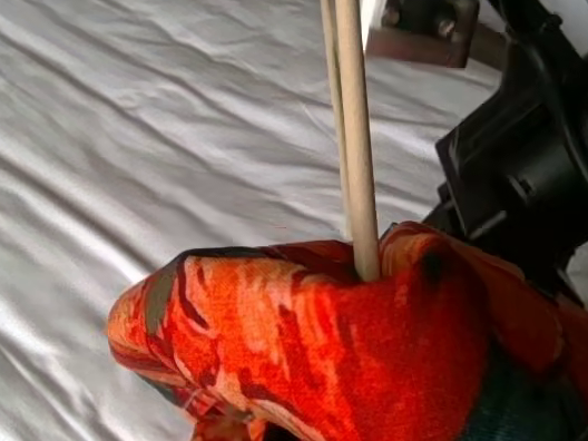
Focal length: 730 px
Query: Say whether the spot at (283, 167) is located less than 200cm from the camera that shot this.
a. No b. Yes
Result: b
Query: For this image, determine the depth of the spot at (183, 201).
a. 66cm b. 97cm c. 143cm d. 209cm
Result: a
Query: Quick check: how far is the spot at (54, 369) from the spot at (145, 238)?
a. 8cm b. 14cm
Result: b
Query: distance the spot at (114, 117) and the spot at (183, 201)
a. 15cm b. 31cm
Result: a
Query: Verify: the spot at (145, 238) has smaller depth from the camera than the spot at (157, 104).
a. Yes b. No
Result: a
